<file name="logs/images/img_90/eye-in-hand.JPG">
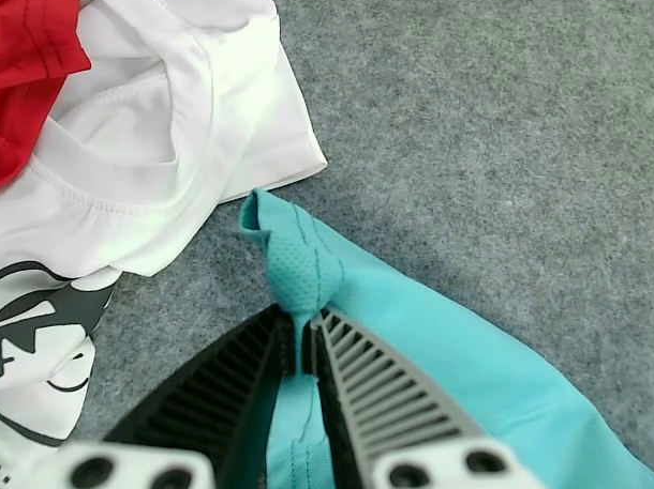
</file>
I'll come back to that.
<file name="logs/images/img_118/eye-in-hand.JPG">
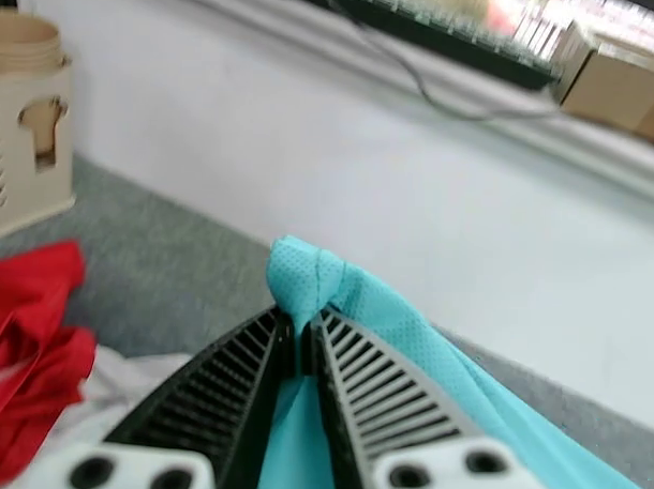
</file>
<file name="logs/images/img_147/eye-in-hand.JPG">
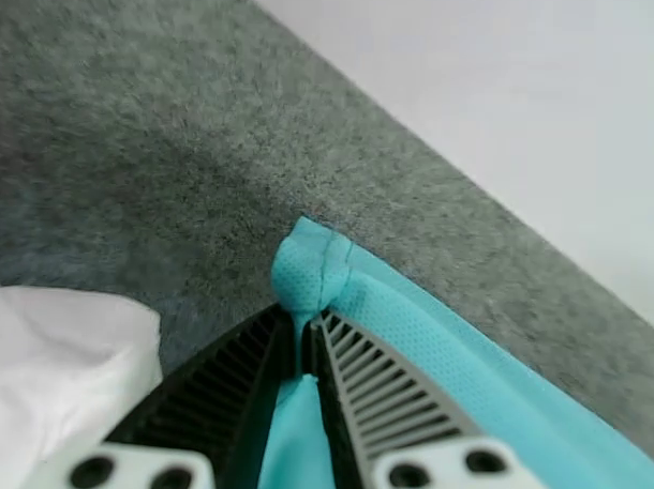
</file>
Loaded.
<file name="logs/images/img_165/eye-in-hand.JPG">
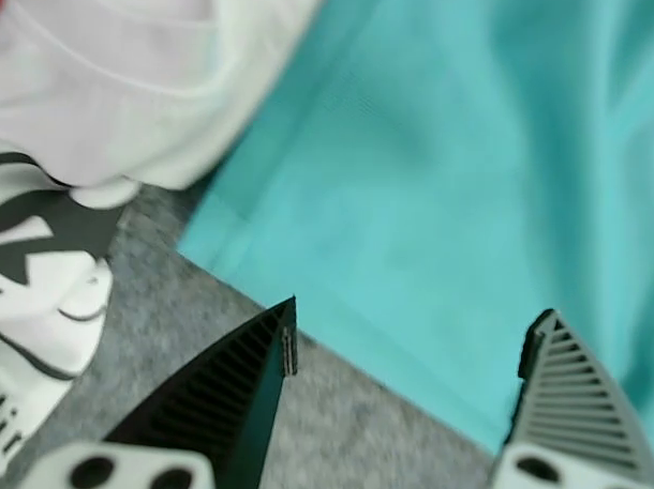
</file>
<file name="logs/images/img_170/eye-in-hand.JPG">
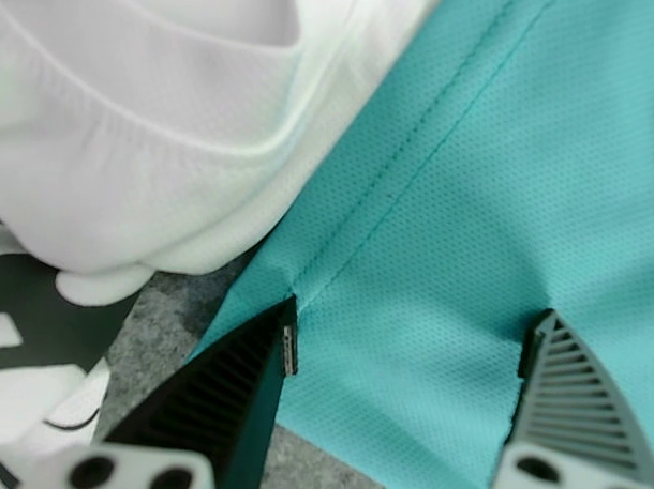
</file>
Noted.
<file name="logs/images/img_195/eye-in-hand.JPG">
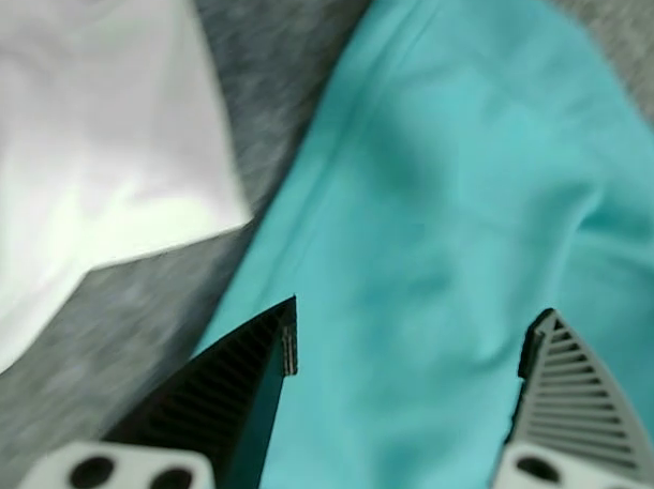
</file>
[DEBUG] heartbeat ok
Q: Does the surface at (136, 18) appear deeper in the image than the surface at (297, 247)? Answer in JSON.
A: {"result": false}
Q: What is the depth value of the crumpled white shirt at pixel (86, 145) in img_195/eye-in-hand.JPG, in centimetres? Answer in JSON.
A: {"result_cm": 13.3}
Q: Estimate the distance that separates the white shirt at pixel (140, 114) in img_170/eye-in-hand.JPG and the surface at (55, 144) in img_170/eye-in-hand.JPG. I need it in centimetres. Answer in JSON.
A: {"result_cm": 1.6}
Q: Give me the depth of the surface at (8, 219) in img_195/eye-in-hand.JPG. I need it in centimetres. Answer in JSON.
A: {"result_cm": 12.7}
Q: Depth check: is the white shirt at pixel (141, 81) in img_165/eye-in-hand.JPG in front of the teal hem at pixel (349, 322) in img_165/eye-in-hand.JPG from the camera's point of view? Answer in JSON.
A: {"result": true}
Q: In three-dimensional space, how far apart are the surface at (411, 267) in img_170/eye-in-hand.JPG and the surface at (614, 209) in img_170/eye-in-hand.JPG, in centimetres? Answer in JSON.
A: {"result_cm": 5.0}
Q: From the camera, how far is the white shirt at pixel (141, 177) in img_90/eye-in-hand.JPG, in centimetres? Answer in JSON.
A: {"result_cm": 19.1}
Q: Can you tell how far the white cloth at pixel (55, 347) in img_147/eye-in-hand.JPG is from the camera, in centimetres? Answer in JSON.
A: {"result_cm": 16.9}
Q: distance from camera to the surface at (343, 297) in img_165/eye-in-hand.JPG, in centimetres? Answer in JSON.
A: {"result_cm": 17.3}
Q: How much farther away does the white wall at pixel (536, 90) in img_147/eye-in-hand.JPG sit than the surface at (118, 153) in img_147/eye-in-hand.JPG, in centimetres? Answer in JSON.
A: {"result_cm": 5.5}
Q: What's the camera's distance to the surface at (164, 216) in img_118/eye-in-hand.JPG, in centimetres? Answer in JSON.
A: {"result_cm": 51.1}
